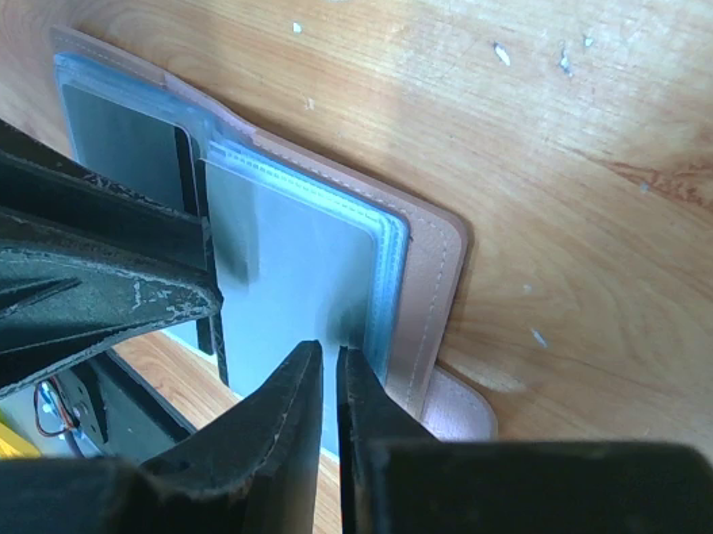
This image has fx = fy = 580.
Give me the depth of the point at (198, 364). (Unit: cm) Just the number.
24.2
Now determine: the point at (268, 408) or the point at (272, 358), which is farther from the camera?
point at (272, 358)
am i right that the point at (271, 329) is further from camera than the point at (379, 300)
yes
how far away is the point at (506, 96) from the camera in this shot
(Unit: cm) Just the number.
9.9
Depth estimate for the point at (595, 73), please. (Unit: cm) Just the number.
8.8
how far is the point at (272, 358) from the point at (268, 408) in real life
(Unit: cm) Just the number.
7.9
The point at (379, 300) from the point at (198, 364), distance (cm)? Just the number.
13.3
